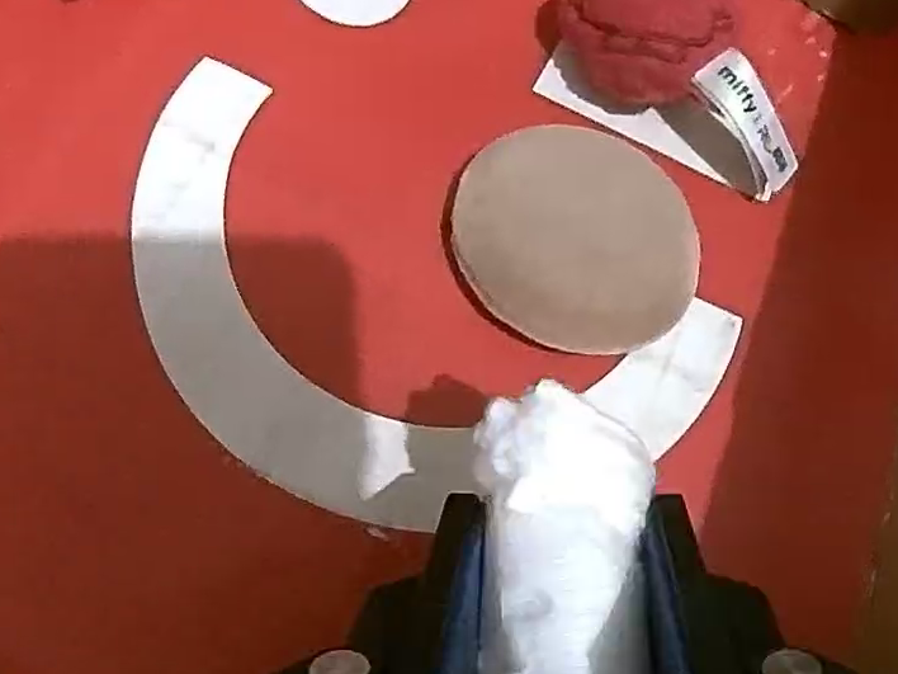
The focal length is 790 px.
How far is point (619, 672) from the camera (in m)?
0.092
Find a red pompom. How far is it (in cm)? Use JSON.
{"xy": [652, 5], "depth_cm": 17.2}
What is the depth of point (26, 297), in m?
0.132
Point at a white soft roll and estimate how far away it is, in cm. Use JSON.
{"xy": [567, 481], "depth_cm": 10.5}
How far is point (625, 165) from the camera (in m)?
0.171
